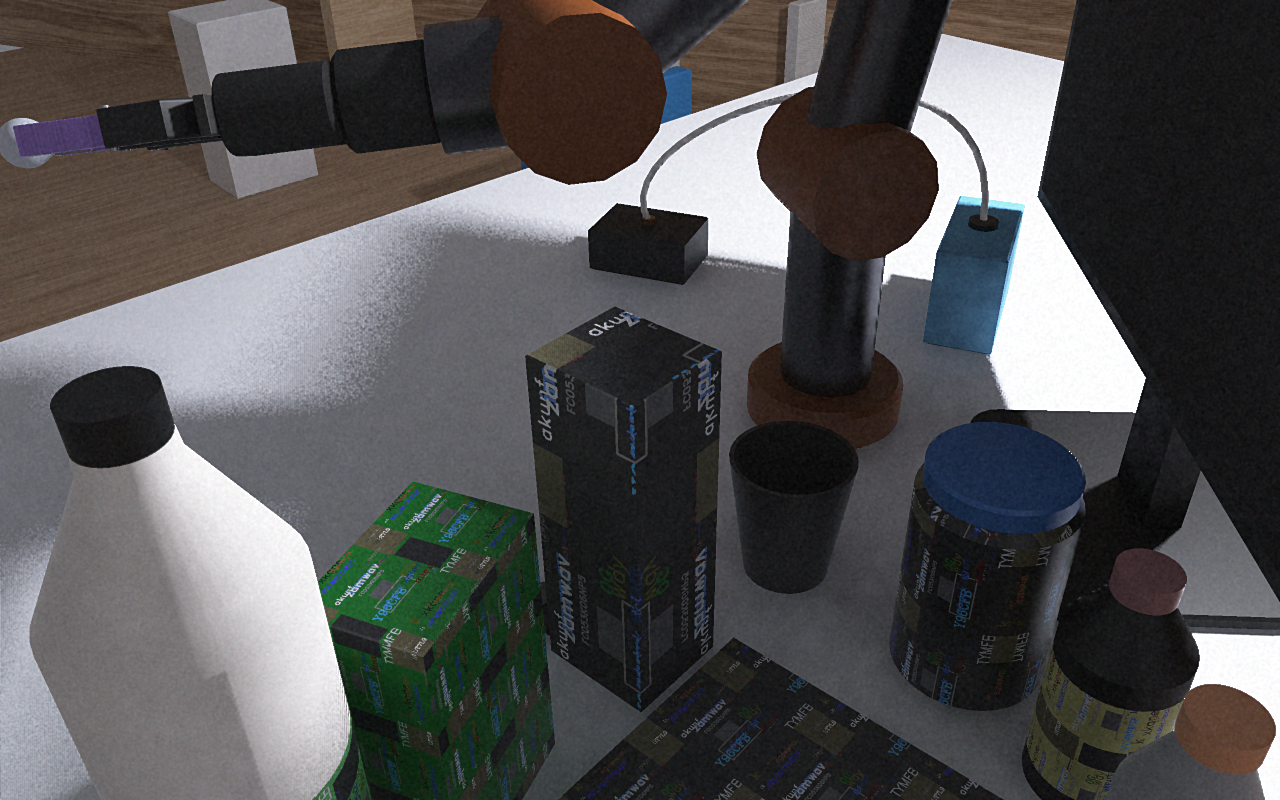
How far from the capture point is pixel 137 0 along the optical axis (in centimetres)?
377.6

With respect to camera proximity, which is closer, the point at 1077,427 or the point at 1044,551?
the point at 1044,551

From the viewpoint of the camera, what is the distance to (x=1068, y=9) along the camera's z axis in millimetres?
2596

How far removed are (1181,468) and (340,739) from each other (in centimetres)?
54.5

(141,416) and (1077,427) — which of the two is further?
(1077,427)

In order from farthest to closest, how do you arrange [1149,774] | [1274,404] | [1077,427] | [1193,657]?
[1077,427], [1274,404], [1193,657], [1149,774]

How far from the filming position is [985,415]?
2.697ft

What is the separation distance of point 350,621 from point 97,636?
13.0 centimetres

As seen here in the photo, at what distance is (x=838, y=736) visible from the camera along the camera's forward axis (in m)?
0.566

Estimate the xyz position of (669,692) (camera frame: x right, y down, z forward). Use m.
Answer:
(0.017, 0.167, 0.615)

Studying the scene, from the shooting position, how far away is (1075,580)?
67.1cm

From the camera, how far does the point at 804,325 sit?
0.777 metres

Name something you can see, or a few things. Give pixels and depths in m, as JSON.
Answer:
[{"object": "monitor", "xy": [1176, 292], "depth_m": 0.645}, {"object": "box", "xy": [444, 648], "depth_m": 0.439}]

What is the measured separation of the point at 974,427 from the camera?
57.9 centimetres

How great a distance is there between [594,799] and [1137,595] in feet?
0.899

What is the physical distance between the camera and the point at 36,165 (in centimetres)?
58.6

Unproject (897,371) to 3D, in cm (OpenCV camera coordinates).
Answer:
(19.8, -2.2, 83.1)

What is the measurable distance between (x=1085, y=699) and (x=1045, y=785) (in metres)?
0.070
